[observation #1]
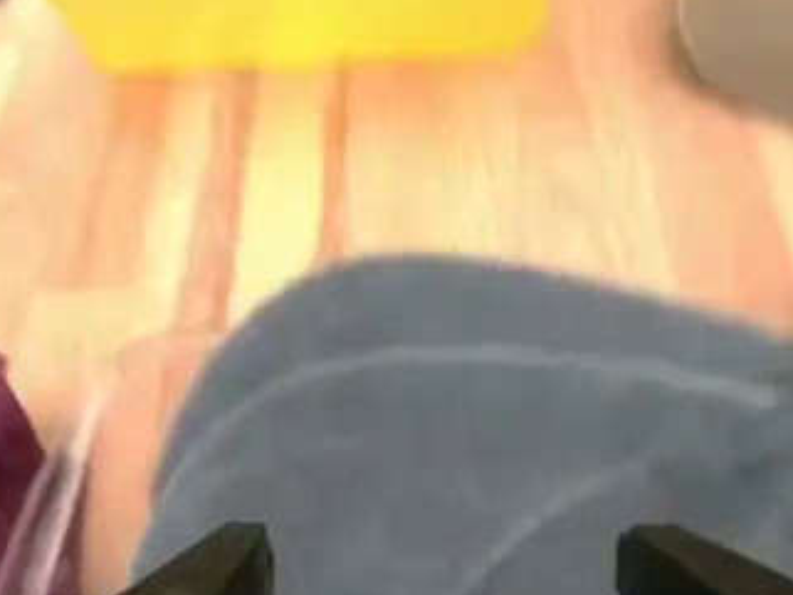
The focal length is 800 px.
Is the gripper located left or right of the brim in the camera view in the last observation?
Left.

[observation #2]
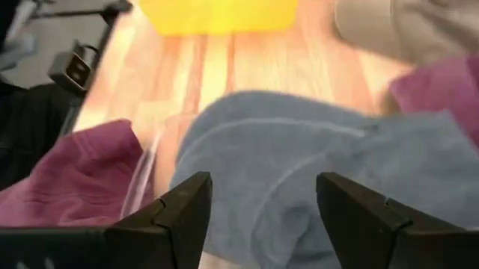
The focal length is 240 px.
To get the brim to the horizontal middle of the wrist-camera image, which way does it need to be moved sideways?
Left.

